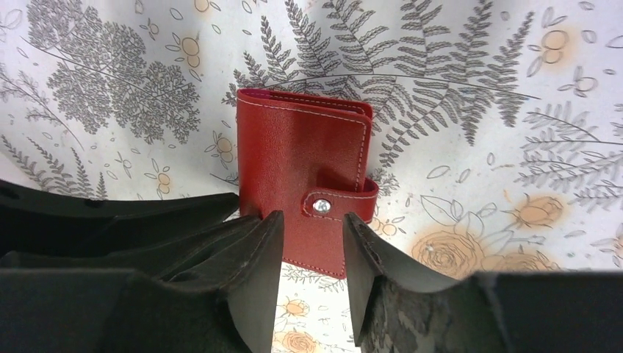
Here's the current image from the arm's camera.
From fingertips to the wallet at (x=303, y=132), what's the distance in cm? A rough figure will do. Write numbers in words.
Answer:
four centimetres
